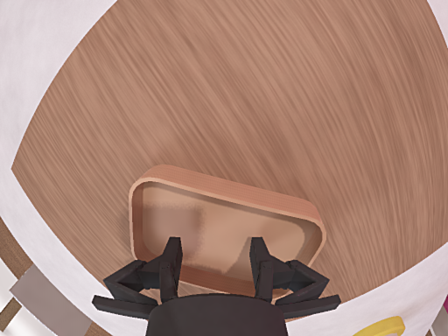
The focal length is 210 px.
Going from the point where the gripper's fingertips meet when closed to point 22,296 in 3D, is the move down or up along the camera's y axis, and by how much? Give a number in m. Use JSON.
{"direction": "down", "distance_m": 0.868}

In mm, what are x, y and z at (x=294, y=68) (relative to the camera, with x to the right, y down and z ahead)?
(36, -51, 97)

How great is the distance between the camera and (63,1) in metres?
0.091

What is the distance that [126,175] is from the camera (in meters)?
0.135

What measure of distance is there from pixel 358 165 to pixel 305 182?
35 mm

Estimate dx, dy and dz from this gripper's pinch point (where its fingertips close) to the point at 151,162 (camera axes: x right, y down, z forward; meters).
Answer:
(-0.040, -0.055, -0.004)

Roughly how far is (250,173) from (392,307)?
26.3 cm

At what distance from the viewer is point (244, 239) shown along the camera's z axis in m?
0.138

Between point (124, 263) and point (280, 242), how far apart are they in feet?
0.473

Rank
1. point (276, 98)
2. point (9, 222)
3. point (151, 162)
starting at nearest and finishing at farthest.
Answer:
point (276, 98)
point (151, 162)
point (9, 222)

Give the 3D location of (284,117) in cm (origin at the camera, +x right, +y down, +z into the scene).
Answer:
(3.2, -2.7, 10.8)

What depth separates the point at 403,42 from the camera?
0.078 meters

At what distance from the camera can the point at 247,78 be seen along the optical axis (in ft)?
0.337

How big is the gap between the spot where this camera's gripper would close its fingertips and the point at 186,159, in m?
0.059

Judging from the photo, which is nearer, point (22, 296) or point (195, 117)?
point (195, 117)

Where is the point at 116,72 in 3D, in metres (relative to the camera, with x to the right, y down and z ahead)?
(-0.065, -0.058, 0.109)

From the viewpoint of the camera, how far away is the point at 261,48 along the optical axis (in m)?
0.096

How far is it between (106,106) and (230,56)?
82mm

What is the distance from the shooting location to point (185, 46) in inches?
3.93

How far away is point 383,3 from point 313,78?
70 mm

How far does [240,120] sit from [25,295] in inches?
74.22

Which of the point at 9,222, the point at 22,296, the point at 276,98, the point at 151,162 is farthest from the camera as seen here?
the point at 22,296

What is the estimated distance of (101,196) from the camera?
0.146m

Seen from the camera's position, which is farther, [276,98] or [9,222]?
[9,222]

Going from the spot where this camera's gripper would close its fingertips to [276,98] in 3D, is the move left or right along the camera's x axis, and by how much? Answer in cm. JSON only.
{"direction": "right", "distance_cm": 3.2}

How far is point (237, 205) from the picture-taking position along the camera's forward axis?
12.9 cm

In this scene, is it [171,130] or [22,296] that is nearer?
[171,130]
